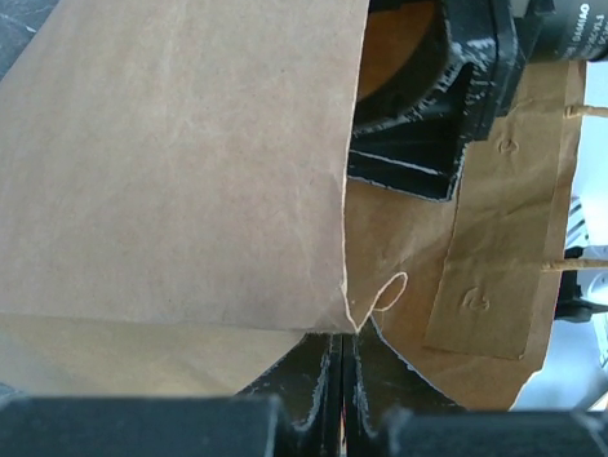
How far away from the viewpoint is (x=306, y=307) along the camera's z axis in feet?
0.36

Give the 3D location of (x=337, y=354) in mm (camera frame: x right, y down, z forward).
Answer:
(7, 25, 101)

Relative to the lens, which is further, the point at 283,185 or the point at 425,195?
the point at 425,195

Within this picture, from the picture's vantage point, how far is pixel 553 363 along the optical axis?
760mm

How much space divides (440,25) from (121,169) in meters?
0.09

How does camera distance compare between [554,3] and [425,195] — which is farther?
[425,195]

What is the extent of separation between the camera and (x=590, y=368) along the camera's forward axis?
0.84 m

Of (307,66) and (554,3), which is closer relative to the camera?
(307,66)

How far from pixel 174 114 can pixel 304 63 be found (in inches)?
1.41

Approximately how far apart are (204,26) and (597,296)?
0.56 metres

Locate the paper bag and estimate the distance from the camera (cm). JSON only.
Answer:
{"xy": [186, 138], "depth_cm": 13.1}

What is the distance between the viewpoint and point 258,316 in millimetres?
112

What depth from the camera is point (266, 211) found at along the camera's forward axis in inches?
4.74

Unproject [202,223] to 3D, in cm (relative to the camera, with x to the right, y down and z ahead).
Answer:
(-2.4, -0.1, 12.2)

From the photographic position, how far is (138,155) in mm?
131

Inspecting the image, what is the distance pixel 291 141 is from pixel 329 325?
0.153ft

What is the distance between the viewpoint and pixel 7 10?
1.153ft

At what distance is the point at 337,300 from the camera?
0.11 metres
